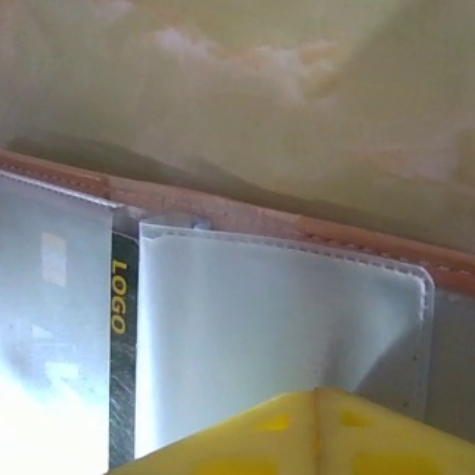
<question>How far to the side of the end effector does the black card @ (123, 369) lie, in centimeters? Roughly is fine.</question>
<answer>Left by 4 cm</answer>
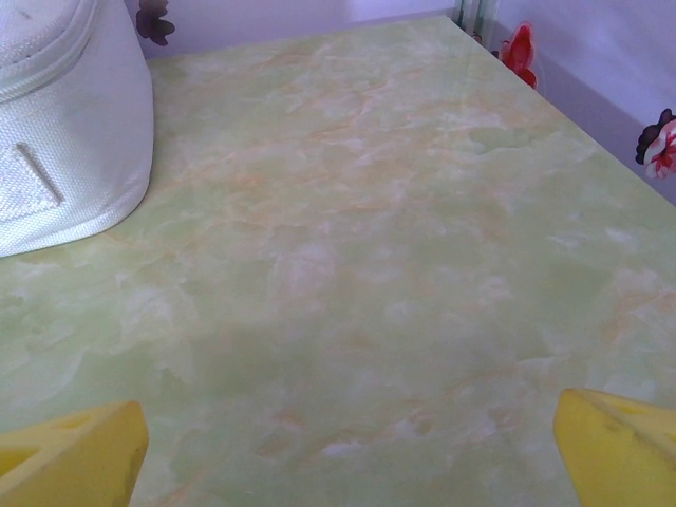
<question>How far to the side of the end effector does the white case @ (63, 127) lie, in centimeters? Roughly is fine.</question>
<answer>Left by 12 cm</answer>
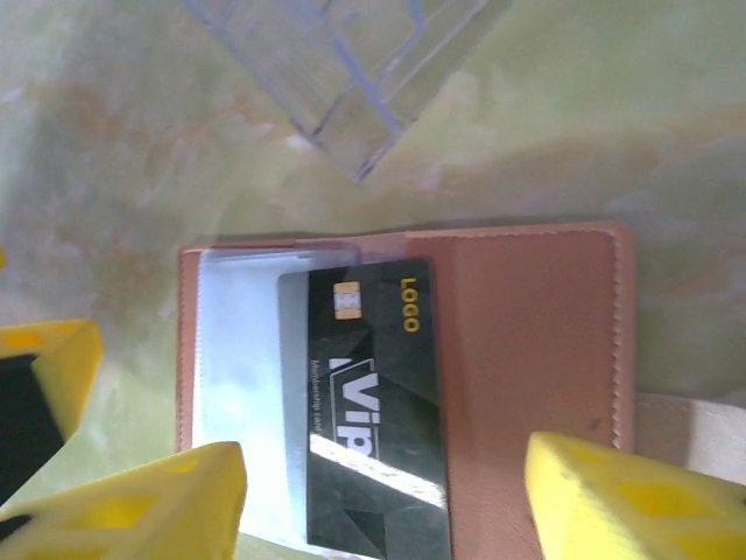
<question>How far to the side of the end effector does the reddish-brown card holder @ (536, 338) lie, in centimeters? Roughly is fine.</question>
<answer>Right by 4 cm</answer>
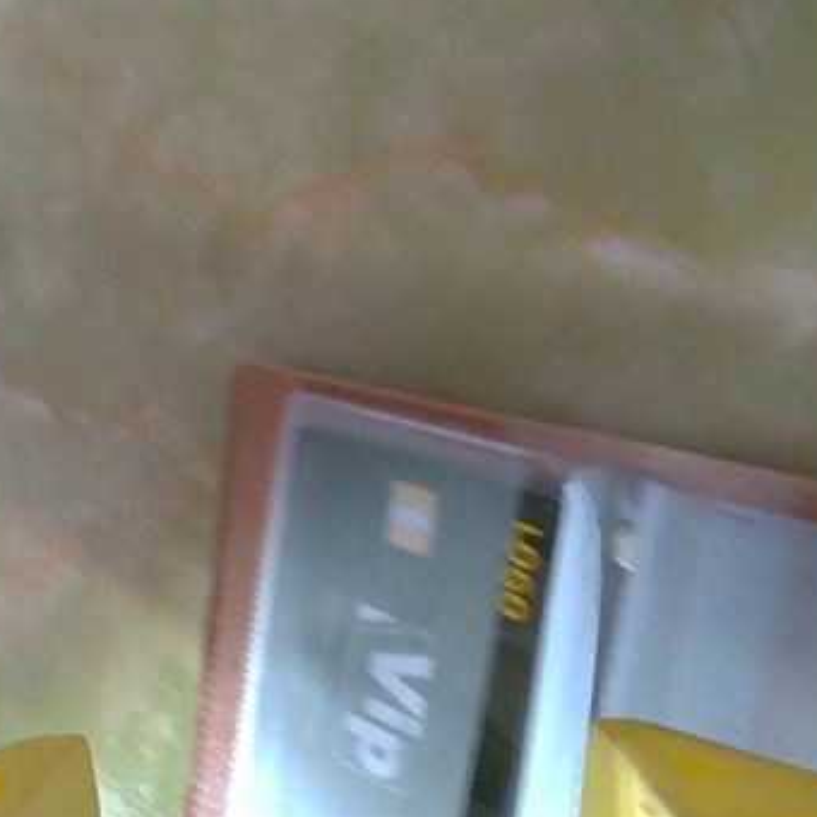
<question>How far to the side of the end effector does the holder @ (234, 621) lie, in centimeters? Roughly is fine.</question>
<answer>Left by 2 cm</answer>
